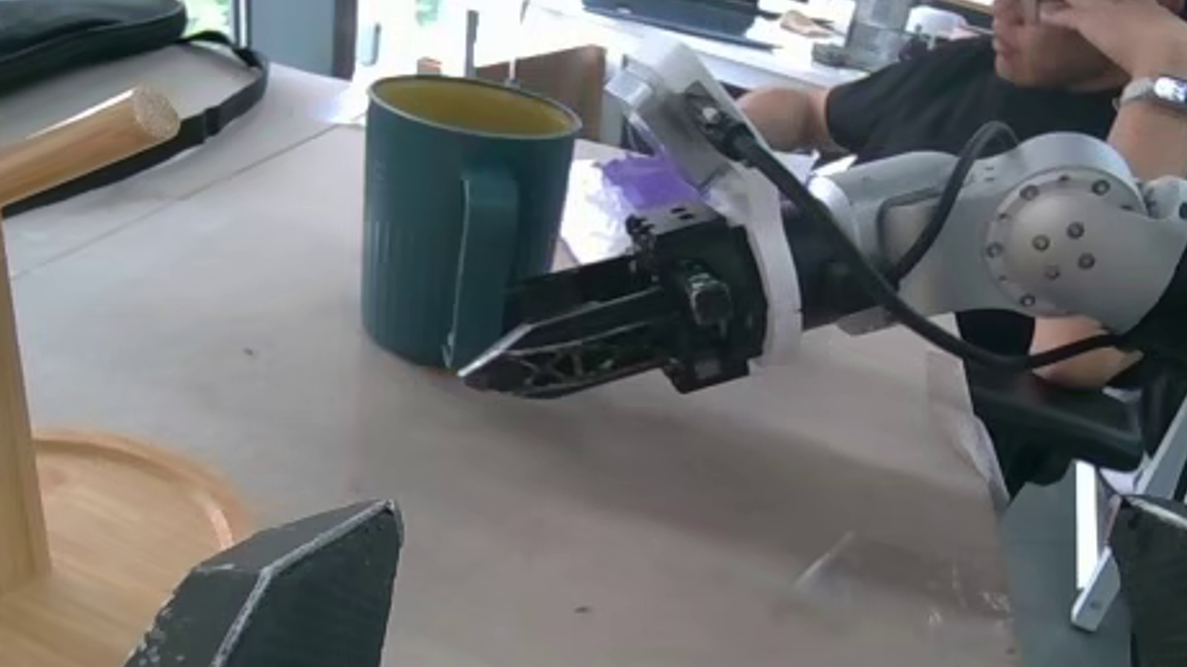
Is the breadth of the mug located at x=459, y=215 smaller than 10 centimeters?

Yes

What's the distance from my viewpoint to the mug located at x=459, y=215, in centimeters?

36

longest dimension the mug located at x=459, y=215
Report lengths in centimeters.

11

